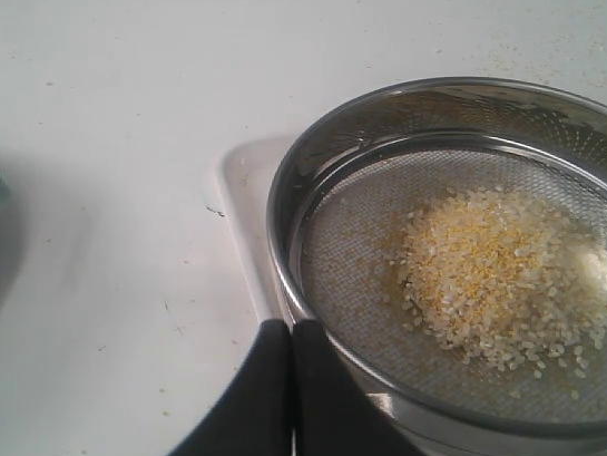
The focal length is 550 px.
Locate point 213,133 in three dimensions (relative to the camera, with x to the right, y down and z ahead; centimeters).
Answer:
(-6.3, -6.6, 37.6)

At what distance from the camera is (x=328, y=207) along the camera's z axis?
32.0 centimetres

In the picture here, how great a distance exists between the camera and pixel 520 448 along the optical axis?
0.650 feet

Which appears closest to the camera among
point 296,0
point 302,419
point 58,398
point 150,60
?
point 302,419

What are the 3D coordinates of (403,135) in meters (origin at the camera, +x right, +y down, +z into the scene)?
(0.061, -0.056, 0.336)

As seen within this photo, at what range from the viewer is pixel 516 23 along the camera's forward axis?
1.640 feet

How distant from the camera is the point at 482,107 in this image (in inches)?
12.84

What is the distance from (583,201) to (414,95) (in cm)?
11.1

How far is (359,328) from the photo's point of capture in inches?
10.57

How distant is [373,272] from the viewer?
292mm

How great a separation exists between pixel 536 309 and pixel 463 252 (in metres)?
0.04

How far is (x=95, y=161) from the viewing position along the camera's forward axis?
0.35 m

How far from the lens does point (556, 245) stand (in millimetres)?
290

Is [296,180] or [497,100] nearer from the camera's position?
[296,180]

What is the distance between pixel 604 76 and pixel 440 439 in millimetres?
352

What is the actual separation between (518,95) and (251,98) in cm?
18.6

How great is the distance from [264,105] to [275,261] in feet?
0.64

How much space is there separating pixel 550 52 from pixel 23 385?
45.1 centimetres

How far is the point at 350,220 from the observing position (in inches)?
12.44

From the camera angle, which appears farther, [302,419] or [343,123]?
[343,123]

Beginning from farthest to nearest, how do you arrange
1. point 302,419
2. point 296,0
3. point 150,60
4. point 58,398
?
point 296,0 > point 150,60 > point 58,398 > point 302,419

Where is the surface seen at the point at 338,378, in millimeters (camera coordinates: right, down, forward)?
(6, 25, 91)
